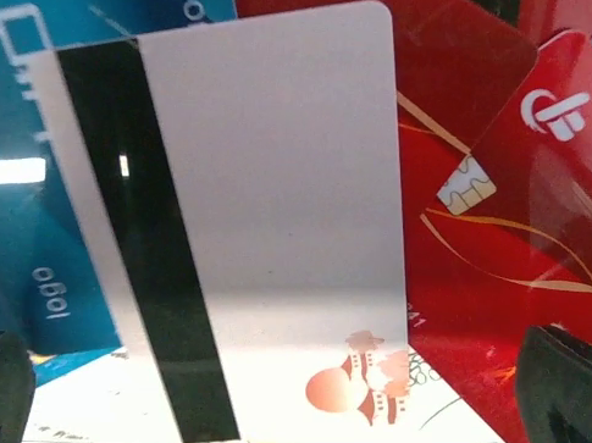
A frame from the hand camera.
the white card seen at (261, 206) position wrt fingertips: 0.3 centimetres left; 2.8 centimetres up; 0.6 centimetres forward
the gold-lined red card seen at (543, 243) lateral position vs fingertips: 4.6 centimetres right
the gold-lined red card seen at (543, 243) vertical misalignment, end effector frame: 2.1 centimetres up
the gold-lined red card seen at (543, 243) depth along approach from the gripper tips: 0.7 centimetres
